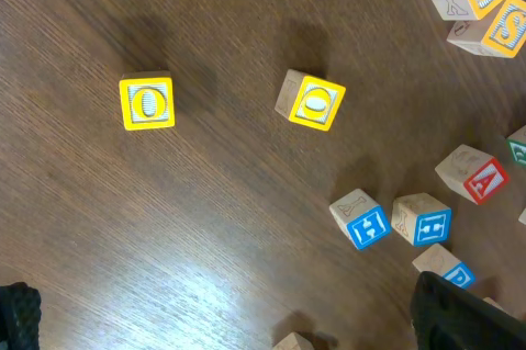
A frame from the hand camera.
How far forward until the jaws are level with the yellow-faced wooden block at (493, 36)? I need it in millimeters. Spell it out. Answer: One hundred seventy-one millimetres
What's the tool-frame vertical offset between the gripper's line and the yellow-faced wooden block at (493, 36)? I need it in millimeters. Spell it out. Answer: Up: fifty-two millimetres
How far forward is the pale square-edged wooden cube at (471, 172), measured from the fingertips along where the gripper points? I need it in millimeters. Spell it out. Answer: One hundred seventy-three millimetres
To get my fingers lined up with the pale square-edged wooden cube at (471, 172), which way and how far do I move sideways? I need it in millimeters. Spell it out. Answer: Right: one hundred ninety-seven millimetres
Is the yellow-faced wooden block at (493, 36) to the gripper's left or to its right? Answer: Right
